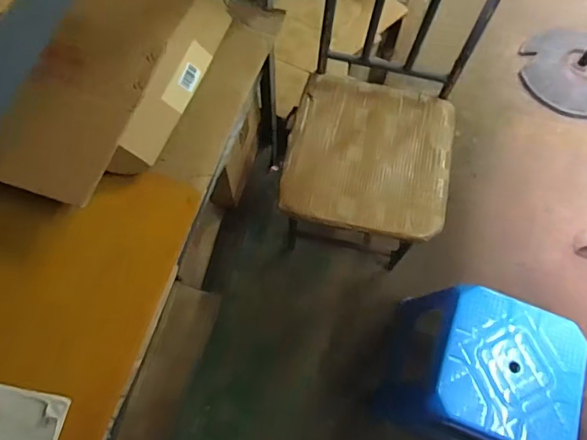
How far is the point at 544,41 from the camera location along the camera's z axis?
5.557ft

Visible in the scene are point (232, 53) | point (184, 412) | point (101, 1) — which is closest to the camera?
point (101, 1)

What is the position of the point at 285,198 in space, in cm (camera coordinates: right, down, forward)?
(-1.8, -5.2, 104.1)

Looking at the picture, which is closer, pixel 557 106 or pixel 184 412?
pixel 184 412

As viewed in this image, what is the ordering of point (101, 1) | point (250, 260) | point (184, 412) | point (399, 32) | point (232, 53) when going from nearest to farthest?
point (101, 1) → point (232, 53) → point (184, 412) → point (250, 260) → point (399, 32)

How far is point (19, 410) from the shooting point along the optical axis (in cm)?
64.6

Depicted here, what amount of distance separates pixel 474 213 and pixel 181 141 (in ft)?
3.606

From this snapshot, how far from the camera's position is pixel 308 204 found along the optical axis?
1.039 meters

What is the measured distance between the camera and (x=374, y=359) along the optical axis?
1418mm

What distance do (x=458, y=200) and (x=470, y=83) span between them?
0.518 metres

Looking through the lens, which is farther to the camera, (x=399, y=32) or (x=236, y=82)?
(x=399, y=32)

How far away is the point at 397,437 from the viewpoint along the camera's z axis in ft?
4.439

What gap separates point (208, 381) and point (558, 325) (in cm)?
86.8

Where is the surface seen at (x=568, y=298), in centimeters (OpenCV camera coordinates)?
(84.1, 23.6, 141.1)

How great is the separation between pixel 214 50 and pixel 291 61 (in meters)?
0.799

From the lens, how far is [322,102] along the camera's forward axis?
111.1cm

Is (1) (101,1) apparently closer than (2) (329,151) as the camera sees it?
Yes

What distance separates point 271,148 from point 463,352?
789 millimetres

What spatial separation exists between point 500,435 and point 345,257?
683 millimetres

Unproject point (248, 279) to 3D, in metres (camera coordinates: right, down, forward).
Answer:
(-0.133, 0.172, 1.386)

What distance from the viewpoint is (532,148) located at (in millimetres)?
1583

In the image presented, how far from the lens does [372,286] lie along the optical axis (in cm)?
147.0

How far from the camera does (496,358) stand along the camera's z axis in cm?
98.2
